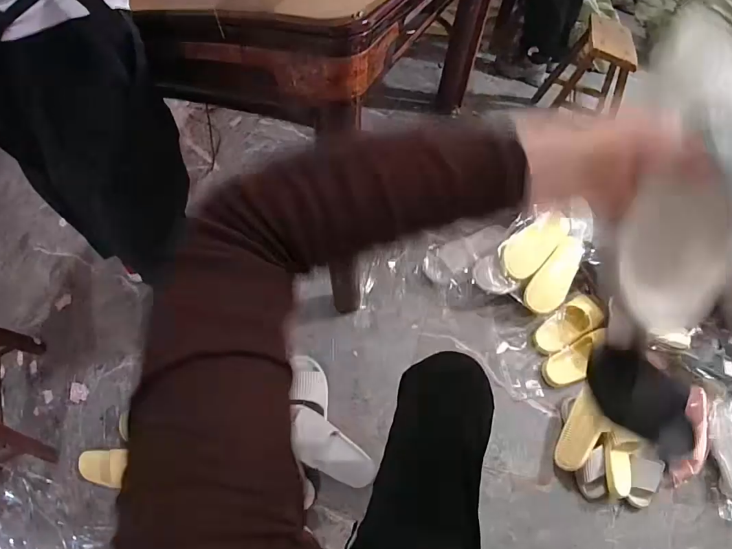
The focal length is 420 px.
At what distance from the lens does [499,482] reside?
34.72 inches

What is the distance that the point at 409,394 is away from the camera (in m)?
0.574

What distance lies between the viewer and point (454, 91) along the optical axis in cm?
150.5

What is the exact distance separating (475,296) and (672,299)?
35.42 inches

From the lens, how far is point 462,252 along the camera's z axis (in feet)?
3.715

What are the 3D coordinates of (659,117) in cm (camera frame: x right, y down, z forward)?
(18.5, -10.9, 21.4)

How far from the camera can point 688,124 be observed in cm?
21.2

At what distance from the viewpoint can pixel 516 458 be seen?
3.027 ft

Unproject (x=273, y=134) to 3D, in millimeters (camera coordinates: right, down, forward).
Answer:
(-408, -582, 1687)

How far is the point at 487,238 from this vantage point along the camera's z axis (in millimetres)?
1148

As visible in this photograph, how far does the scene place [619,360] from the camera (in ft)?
1.197

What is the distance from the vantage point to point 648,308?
216 millimetres

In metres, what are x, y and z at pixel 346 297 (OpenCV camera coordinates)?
(-0.050, 0.057, 1.089)

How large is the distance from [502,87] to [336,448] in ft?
5.493
